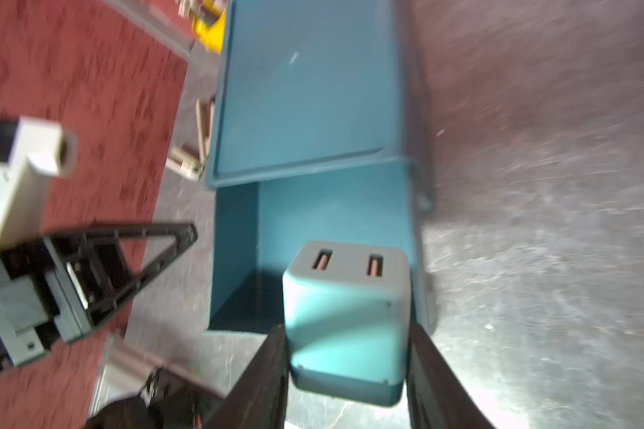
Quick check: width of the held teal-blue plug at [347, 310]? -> 4 centimetres
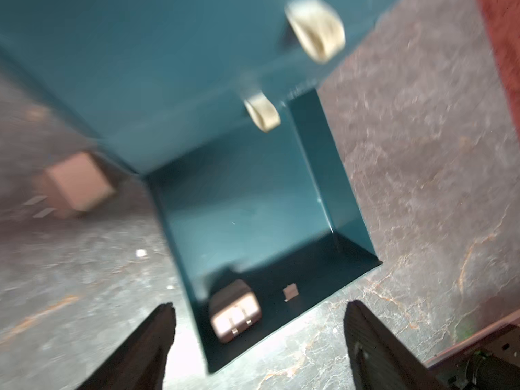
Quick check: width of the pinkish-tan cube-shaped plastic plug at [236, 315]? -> 4 centimetres
